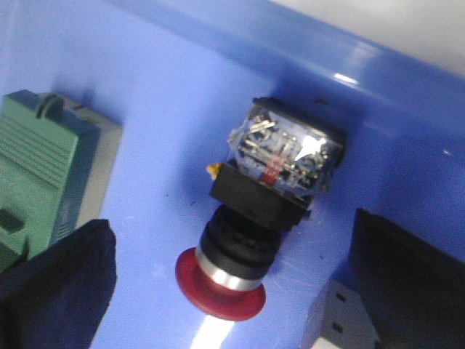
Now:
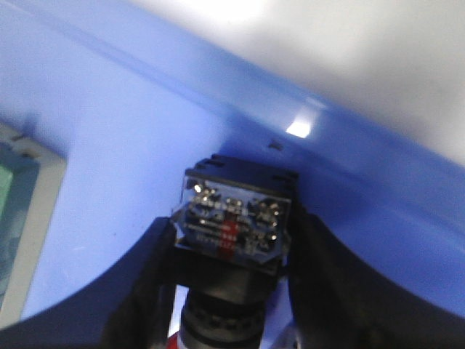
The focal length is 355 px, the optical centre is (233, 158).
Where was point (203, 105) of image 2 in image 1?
[252, 67]
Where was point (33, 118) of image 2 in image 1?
[91, 89]
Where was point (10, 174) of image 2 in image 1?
[76, 138]
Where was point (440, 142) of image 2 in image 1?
out of view
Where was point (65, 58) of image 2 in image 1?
[120, 30]
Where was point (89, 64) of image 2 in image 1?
[143, 34]
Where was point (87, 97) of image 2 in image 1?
[141, 66]
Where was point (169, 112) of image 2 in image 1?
[219, 76]
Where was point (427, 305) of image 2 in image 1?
on the gripper
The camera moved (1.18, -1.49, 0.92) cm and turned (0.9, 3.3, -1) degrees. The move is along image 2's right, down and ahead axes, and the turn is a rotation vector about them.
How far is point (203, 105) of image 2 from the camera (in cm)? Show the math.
Match in image 1: (252, 67)
Lens distortion: small
Corrected for the turn = (252, 67) rotated by (-0.9, -3.3, 1) degrees = (233, 73)
Shift in y = 73 - 105 = -32 px
Pixels from centre = 73 - 158 = -85 px
Depth = (focal length × move down - pixels from centre × move ahead) / shift = (355 × (-1.49) - (-85) × 0.92) / (-32) = (-528.95 - (-78.2)) / (-32) = -450.75 / (-32) = 14.1 cm
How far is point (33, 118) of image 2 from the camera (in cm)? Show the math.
Match in image 1: (91, 89)
Lens distortion: small
Corrected for the turn = (91, 89) rotated by (-0.9, -3.3, 1) degrees = (68, 90)
Shift in x = 68 - 33 = 35 px
Pixels from centre = 68 - 233 = -165 px
Depth = (focal length × move right - pixels from centre × move ahead) / shift = (355 × 1.18 - (-165) × 0.92) / 35 = (418.9 - (-151.8)) / 35 = 570.7 / 35 = 16.3 cm
